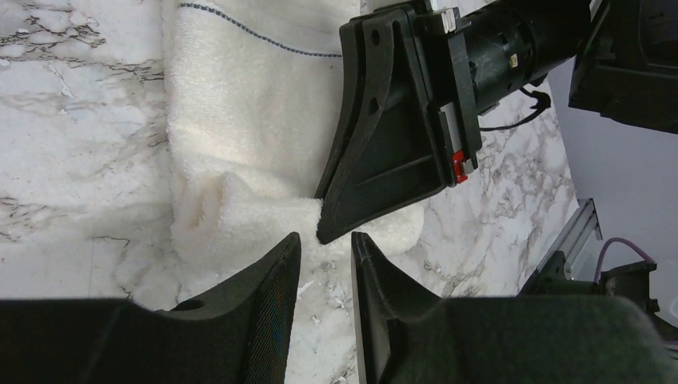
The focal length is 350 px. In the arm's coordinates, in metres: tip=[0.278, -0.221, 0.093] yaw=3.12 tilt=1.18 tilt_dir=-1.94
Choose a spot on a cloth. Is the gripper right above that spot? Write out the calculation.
Cloth: at (255, 71)
Where the gripper would land: (240, 244)
Offset right in the image ~ -0.005 m (measured parallel to the ground, though from here the point appears right of the landing spot)
Offset up in the image ~ 0.105 m
Image right, in the arm's axes = (cos(yaw), sin(yaw)) = (cos(3.12), sin(3.12)) = (-1.000, 0.022)
Image up, in the arm's axes = (-sin(yaw), cos(yaw)) = (-0.022, -1.000)
Move = offset right * image right + offset up * image up = -0.005 * (-1.000, 0.022) + 0.105 * (-0.022, -1.000) = (0.003, -0.105) m
Target = tip + move = (0.278, -0.221) + (0.003, -0.105) = (0.281, -0.326) m
Length of the move = sqrt(0.003**2 + (-0.105)**2) = 0.105 m
Lined up (within 0.02 m)? 0.105 >= 0.02, so no
